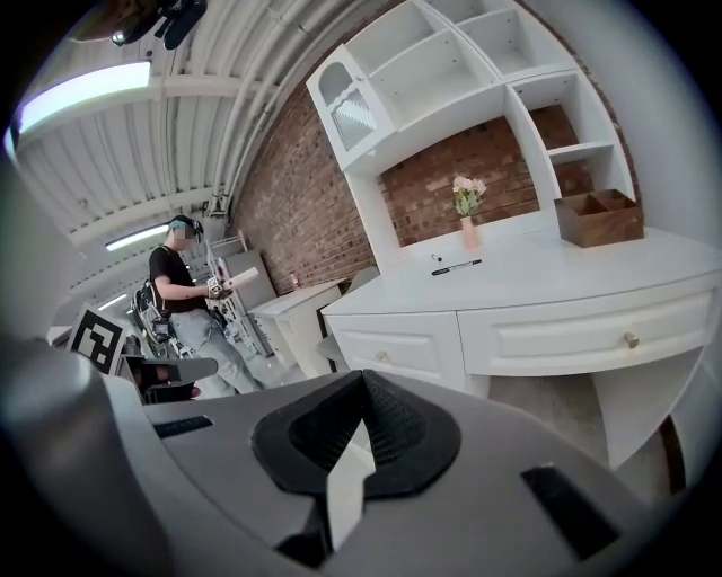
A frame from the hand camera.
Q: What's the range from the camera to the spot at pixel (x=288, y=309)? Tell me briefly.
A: 39.2 inches, roughly.
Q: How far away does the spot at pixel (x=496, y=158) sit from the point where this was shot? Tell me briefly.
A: I'd say 20.8 inches.
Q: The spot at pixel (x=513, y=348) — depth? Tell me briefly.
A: 8.6 inches from the camera.
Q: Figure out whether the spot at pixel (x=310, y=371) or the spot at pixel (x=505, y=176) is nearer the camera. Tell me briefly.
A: The spot at pixel (x=505, y=176).
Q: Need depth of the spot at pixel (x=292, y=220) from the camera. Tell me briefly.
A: About 61.4 inches.
